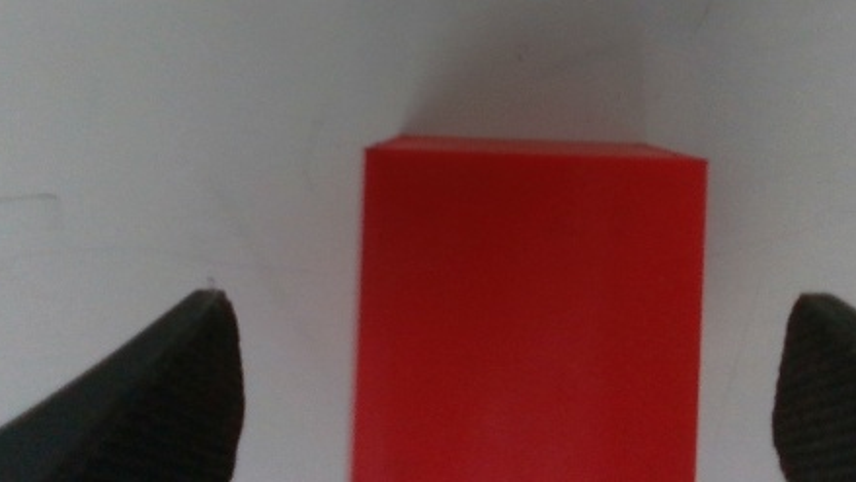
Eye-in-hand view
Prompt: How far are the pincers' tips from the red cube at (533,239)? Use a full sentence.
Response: The straight-line distance between the gripper tips and the red cube at (533,239) is 17 millimetres.

